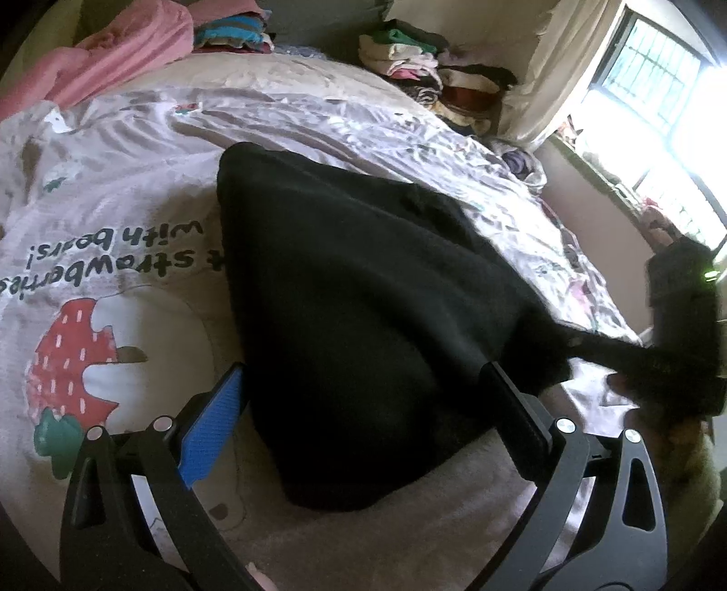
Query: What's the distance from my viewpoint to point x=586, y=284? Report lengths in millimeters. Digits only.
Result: 366
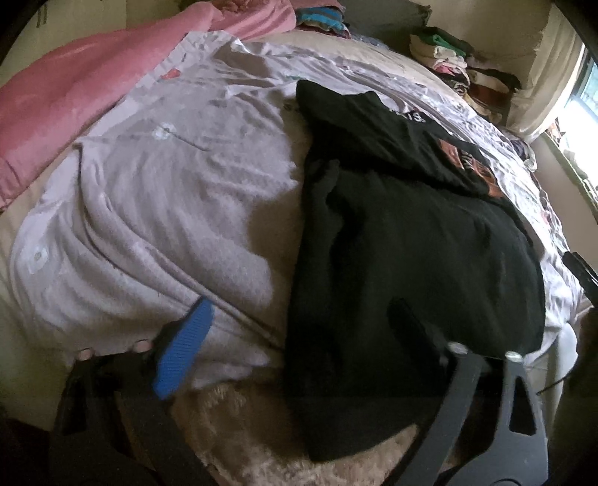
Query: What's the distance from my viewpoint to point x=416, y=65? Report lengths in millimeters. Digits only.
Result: 1086
